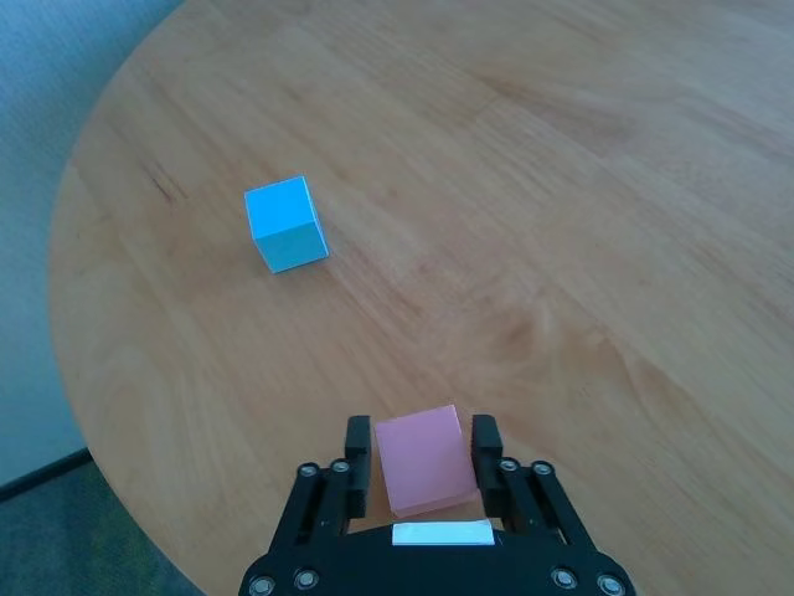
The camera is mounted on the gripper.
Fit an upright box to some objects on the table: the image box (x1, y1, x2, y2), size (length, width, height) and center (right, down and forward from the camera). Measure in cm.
- blue cube: [244, 176, 329, 273]; [3.1, 3.1, 3.1]; [-5.3, -3.4, 24.1] cm

